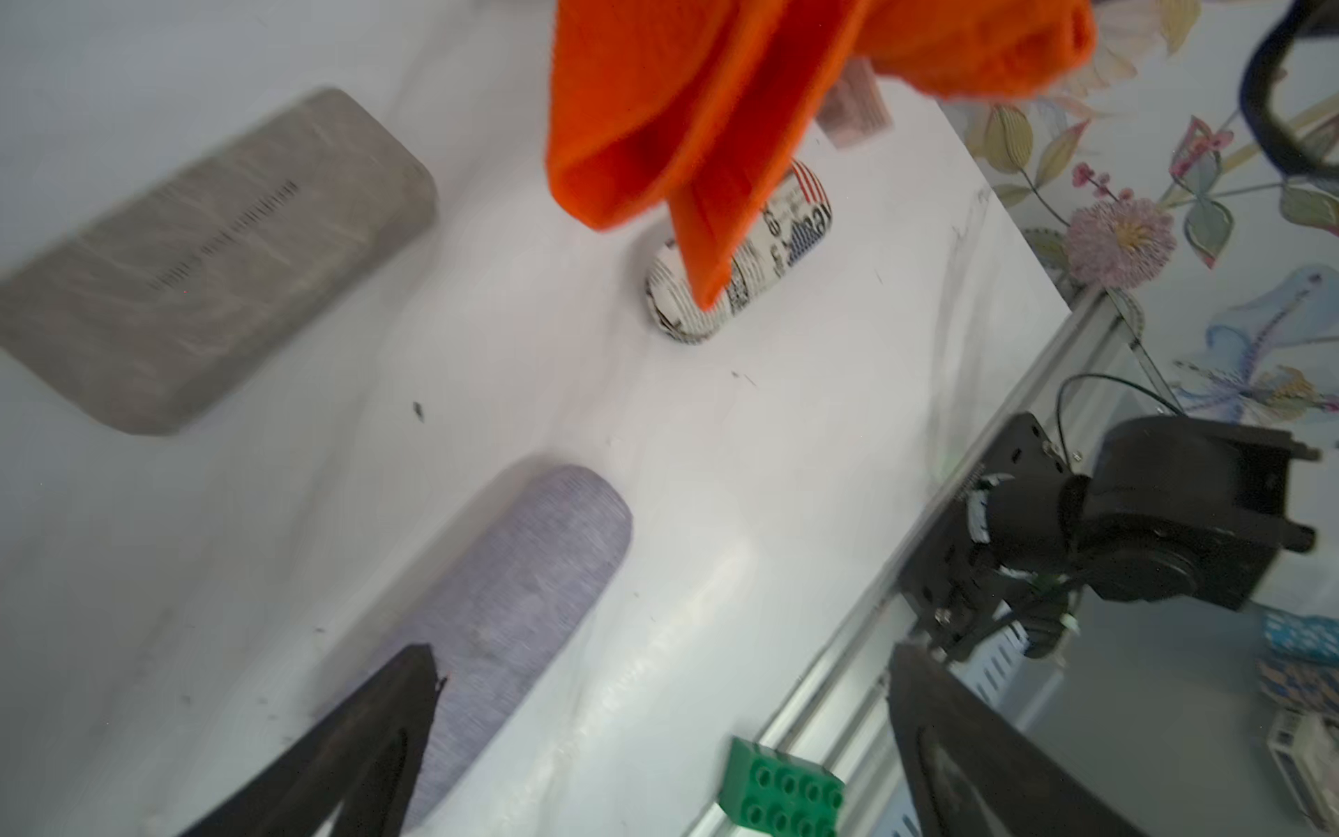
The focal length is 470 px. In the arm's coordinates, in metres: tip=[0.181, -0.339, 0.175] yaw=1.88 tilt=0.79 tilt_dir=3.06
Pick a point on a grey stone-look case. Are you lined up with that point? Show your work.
Grey stone-look case: pixel (150, 309)
Spot straight below the gripper: (559, 595)
Offset right in the picture ≈ -0.166 m
Offset up in the picture ≈ 0.107 m
Picture right, in the arm's axes = (cos(yaw), sin(yaw)) = (cos(1.88), sin(1.88)) = (-0.304, 0.953)
Picture up, in the arm's axes = (-sin(yaw), cos(yaw)) = (-0.953, -0.304)
Move = offset right × picture right + offset up × picture up = -0.166 × (-0.304, 0.953) + 0.107 × (-0.953, -0.304) = (-0.052, -0.191) m
Target = tip + move = (0.181, -0.339) + (-0.052, -0.191) = (0.129, -0.530) m
Distance to move = √((-0.052)² + (-0.191)²) = 0.198 m
Lined up (within 0.02 m)? 0.198 ≥ 0.02, so no
